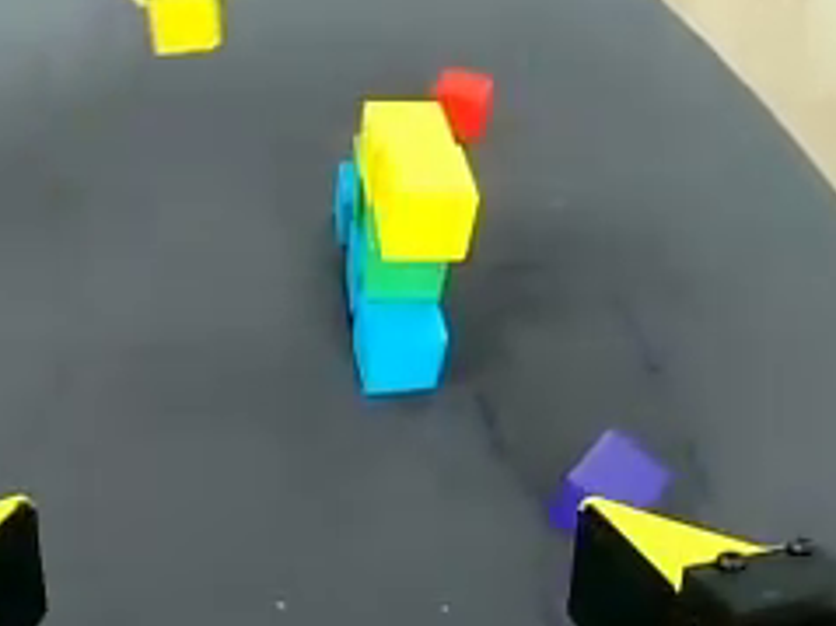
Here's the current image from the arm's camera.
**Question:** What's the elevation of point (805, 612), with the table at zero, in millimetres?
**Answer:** Roughly 173mm.

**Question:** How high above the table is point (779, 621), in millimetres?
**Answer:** Roughly 173mm.

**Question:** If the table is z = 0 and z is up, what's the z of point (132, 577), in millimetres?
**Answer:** Roughly 0mm.

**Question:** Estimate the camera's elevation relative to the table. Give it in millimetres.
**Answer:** Roughly 238mm.

